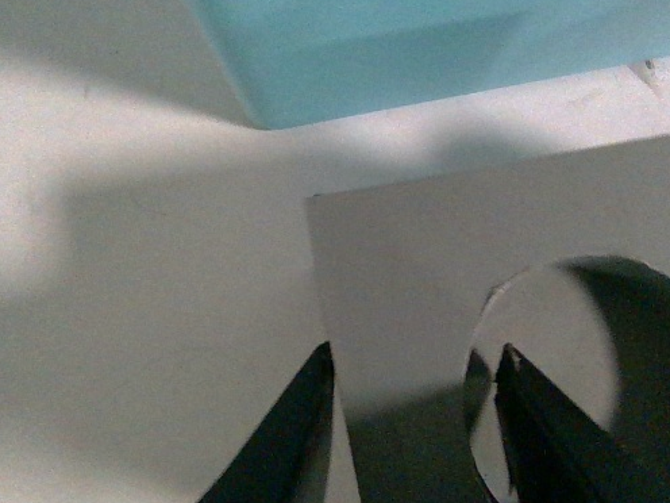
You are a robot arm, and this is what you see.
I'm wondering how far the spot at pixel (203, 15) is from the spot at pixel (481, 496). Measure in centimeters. ~10.3 cm
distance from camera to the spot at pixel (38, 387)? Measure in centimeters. ~16.8 cm
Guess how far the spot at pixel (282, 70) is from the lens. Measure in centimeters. ~13.6 cm
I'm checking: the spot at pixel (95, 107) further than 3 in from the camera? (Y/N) Y
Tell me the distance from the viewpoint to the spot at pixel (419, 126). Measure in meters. ~0.185 m
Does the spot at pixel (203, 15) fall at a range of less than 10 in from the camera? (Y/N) Y
